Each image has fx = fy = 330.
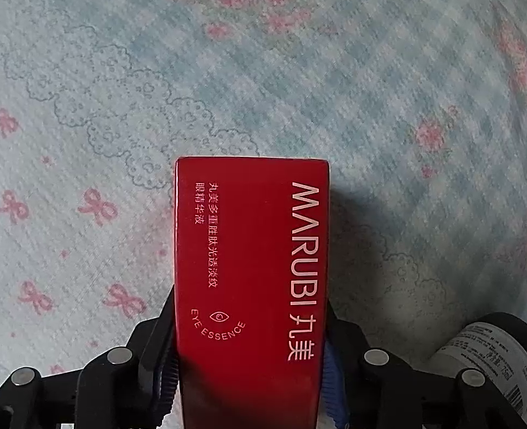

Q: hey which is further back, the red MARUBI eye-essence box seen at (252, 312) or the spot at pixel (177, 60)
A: spot at pixel (177, 60)
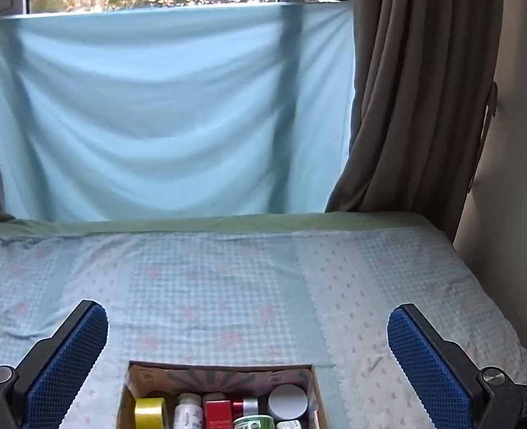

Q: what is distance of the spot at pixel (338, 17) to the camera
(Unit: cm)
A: 90.9
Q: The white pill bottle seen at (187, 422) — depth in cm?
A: 46.0
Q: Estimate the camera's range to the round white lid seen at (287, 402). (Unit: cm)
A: 51.2
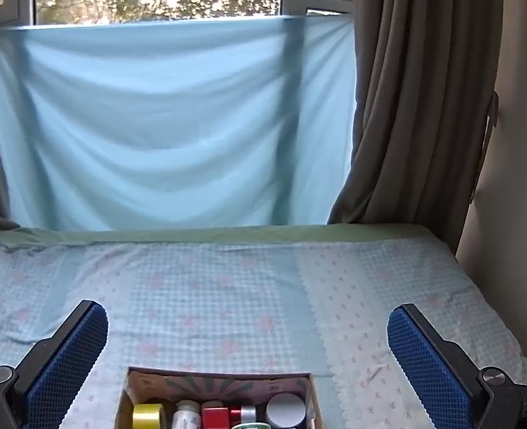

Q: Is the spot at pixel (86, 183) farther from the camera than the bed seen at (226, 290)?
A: Yes.
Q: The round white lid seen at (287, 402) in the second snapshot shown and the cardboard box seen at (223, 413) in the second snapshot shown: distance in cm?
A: 11.3
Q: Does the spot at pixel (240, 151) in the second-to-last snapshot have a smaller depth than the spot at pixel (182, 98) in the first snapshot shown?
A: No.
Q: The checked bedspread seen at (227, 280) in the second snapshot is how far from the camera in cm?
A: 79.7
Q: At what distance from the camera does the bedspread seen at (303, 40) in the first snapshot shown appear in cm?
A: 11.0
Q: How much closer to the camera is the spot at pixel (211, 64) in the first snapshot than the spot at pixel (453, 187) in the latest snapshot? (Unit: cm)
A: 92.7
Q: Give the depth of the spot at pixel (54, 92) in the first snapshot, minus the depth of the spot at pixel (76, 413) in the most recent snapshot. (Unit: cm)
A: -37.7
